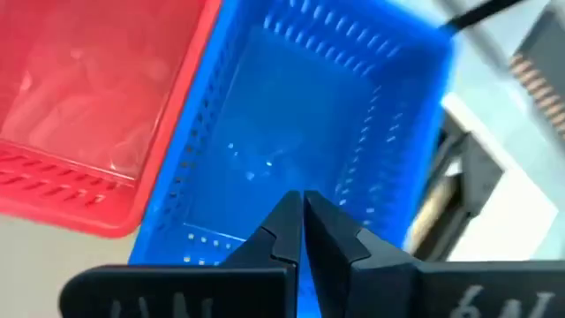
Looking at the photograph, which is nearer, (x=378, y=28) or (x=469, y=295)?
(x=469, y=295)

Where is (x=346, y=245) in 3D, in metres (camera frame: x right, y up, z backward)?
(0.015, -0.019, -0.066)

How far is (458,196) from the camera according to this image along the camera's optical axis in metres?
0.303

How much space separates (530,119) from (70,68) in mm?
462

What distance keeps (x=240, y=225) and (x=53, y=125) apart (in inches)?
5.77

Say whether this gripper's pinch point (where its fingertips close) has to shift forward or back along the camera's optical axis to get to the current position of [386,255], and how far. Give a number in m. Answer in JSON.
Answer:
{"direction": "back", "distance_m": 0.049}

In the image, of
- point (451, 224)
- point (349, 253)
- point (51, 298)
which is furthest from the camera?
point (451, 224)

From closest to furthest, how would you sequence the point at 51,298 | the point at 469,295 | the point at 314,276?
the point at 469,295, the point at 314,276, the point at 51,298

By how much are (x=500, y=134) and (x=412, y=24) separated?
0.727 feet

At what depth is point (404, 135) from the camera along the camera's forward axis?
0.195 m

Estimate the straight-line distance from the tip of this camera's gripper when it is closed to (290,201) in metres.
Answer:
0.018

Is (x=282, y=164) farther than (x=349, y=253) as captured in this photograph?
Yes

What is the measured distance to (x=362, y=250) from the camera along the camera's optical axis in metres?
0.063

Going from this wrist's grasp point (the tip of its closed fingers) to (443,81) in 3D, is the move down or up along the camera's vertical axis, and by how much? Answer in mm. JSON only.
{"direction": "up", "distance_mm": 68}

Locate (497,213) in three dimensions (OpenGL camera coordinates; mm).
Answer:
(238, -59, -316)

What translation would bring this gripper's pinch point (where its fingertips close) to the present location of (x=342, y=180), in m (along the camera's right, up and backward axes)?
(0.040, 0.001, -0.133)

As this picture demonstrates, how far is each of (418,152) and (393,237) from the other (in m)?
0.054

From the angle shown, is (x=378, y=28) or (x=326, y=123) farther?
(x=326, y=123)

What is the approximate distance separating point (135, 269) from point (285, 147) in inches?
7.85

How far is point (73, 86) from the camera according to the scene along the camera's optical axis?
0.195m

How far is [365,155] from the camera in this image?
229mm

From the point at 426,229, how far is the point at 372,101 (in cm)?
14.3

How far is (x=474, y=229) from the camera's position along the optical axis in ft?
1.000

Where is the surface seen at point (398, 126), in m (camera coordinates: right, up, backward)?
(0.083, 0.024, -0.204)

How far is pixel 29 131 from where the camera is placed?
0.615ft

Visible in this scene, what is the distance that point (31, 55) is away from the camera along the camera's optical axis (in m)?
0.188

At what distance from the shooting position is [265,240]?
0.223 ft
